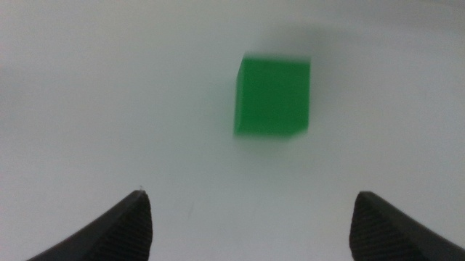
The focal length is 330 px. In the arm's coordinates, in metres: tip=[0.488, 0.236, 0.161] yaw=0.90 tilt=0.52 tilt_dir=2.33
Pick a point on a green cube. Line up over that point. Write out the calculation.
Green cube: at (273, 79)
Going straight down, the gripper lands at: (226, 199)
Gap right in the picture: about 0.029 m
Gap up in the picture: about 0.086 m
Picture right, in the arm's axes = (cos(yaw), sin(yaw)) = (cos(0.90), sin(0.90)) = (0.622, 0.783)
Picture up, in the arm's axes = (-sin(yaw), cos(yaw)) = (-0.783, 0.622)
Move = gap right * picture right + gap up * picture up = 0.029 * (0.622, 0.783) + 0.086 * (-0.783, 0.622) = (-0.049, 0.076) m
Target = tip + move = (0.488, 0.236) + (-0.049, 0.076) = (0.439, 0.312) m
Distance to move = sqrt((-0.049)^2 + 0.076^2) = 0.090 m
Already lined up (within 0.02 m)? 0.090 >= 0.02, so no
